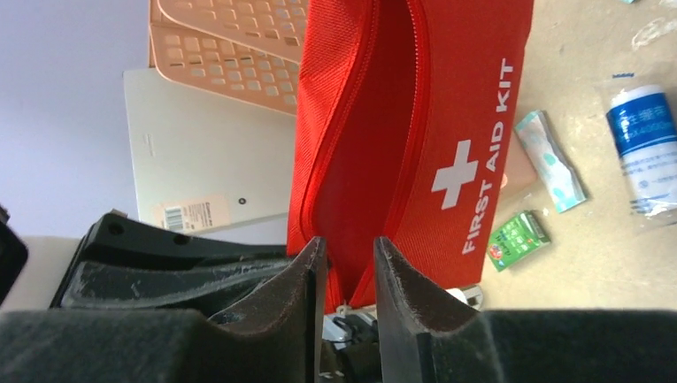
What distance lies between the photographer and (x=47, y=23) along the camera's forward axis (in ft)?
1.81

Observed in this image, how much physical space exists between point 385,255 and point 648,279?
261mm

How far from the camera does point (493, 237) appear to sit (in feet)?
1.19

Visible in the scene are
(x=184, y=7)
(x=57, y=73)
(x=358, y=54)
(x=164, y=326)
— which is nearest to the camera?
(x=164, y=326)

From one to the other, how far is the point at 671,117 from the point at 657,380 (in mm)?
285

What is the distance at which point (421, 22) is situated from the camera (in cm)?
14.7

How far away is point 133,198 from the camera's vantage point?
2.093 ft

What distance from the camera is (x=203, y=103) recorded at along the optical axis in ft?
1.63

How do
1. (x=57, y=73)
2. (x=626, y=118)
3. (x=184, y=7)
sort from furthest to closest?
(x=57, y=73), (x=184, y=7), (x=626, y=118)

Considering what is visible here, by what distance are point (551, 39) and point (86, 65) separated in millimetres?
611

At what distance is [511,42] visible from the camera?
0.18m

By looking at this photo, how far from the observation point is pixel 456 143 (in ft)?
0.59

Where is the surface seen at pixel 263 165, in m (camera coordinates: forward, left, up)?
(0.472, 0.091, 0.031)

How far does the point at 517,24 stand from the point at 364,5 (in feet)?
0.27

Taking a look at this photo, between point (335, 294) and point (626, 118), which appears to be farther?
point (626, 118)

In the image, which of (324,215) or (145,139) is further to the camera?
(145,139)

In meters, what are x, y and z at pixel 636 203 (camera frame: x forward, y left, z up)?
(0.248, -0.201, -0.008)

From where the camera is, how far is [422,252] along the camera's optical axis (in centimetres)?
20.9

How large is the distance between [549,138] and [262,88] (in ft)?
1.05

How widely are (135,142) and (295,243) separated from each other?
0.35 m

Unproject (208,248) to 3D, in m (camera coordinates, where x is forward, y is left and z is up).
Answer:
(0.212, 0.071, -0.032)

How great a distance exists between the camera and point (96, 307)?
6.98 inches

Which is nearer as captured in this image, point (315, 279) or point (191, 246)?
point (315, 279)
